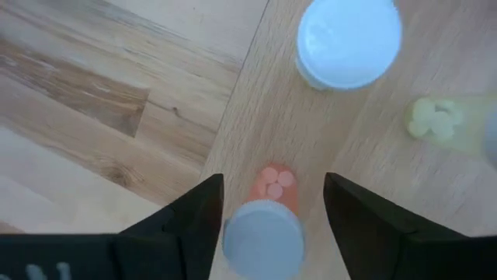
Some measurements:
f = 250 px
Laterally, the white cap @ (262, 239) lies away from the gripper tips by 0.007 m to the left.
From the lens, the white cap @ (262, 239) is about 0.078 m away.
